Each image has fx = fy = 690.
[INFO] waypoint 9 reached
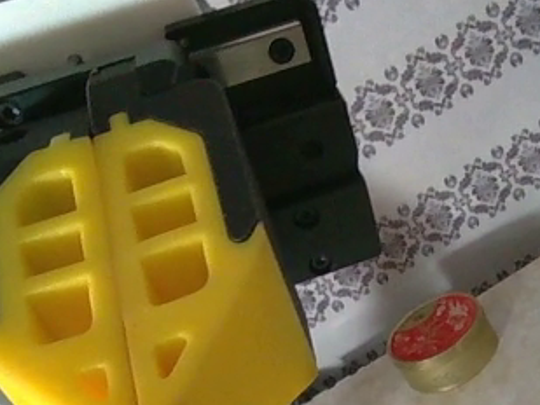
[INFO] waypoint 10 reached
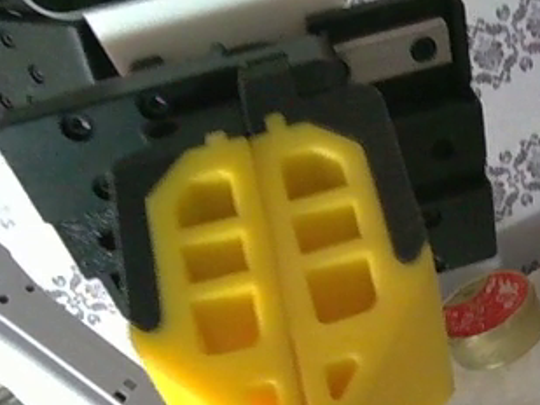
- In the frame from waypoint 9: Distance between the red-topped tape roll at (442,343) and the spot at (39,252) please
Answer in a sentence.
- I'd say 20.4 inches.
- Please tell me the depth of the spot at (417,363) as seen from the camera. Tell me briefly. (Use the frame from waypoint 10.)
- About 4.2 inches.
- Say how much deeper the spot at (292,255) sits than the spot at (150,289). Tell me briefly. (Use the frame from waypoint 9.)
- 2.6 inches farther.
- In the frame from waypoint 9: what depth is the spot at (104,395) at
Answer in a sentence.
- The spot at (104,395) sits about 4.0 inches away.
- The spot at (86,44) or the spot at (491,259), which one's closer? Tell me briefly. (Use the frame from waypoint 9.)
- The spot at (86,44), I think.
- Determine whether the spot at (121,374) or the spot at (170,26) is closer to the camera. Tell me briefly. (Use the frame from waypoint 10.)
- the spot at (170,26)
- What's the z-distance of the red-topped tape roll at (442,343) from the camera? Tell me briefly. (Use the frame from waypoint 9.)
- Somewhere near 23.2 inches.
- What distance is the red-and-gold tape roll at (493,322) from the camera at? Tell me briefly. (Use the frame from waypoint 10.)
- 22.6 inches from the camera.
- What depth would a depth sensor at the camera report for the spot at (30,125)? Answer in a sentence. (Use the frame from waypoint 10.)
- That's 5.8 inches.
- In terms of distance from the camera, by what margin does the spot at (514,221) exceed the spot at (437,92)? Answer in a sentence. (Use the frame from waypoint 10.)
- The spot at (514,221) is farther by 22.8 inches.
